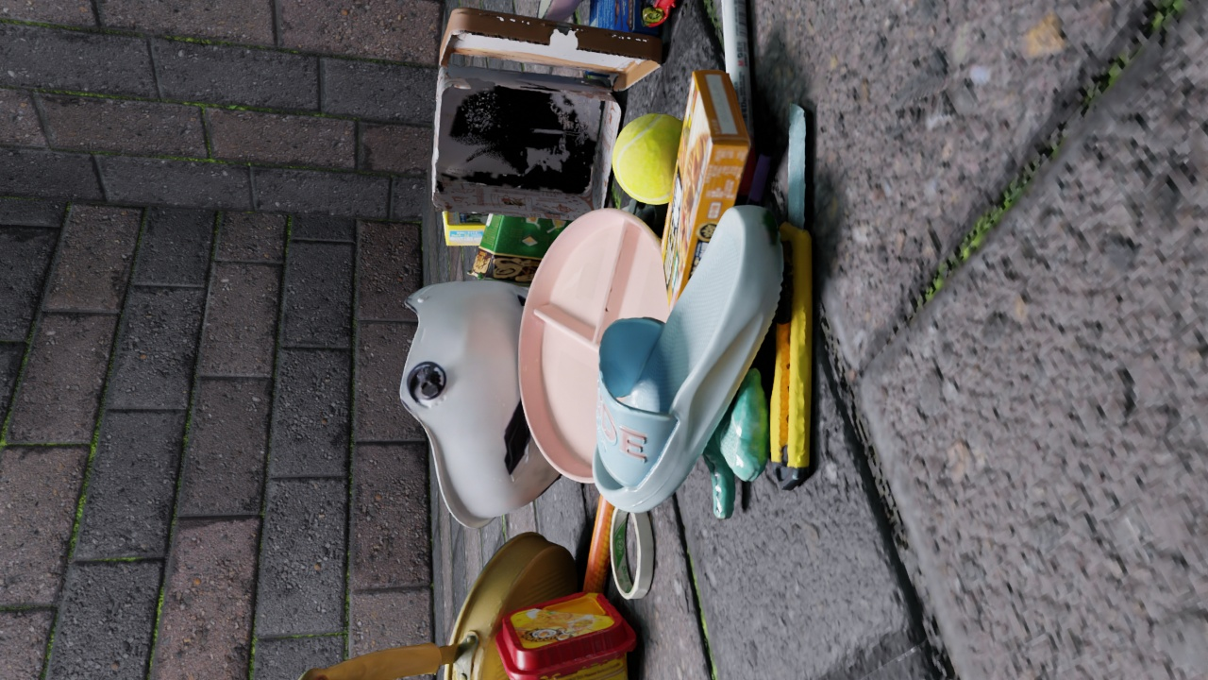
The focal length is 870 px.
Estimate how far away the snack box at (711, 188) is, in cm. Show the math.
Endpoints: (714, 70), (671, 305)
Actual size ≈ 15.8 cm
Size in pixels = √((714 - 671)² + (305 - 70)²) = 239 px
Depth = focal length × actual size / size in pixels = 870 × 15.8 / 239 = 57.5 cm
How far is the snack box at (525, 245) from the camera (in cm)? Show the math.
Endpoints: (470, 274), (569, 221)
Actual size ≈ 13.1 cm
Size in pixels = √((569 - 470)² + (274 - 221)²) = 112 px
Depth = focal length × actual size / size in pixels = 870 × 13.1 / 112 = 101.8 cm
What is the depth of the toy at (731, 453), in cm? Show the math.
Endpoints: (757, 369), (719, 518)
Actual size ≈ 9.6 cm
Size in pixels = √((757 - 719)² + (518 - 369)²) = 154 px
Depth = focal length × actual size / size in pixels = 870 × 9.6 / 154 = 54.2 cm
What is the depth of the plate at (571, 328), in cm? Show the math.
Endpoints: (642, 221), (538, 449)
Actual size ≈ 21.1 cm
Size in pixels = √((642 - 538)² + (449 - 221)²) = 251 px
Depth = focal length × actual size / size in pixels = 870 × 21.1 / 251 = 73.1 cm
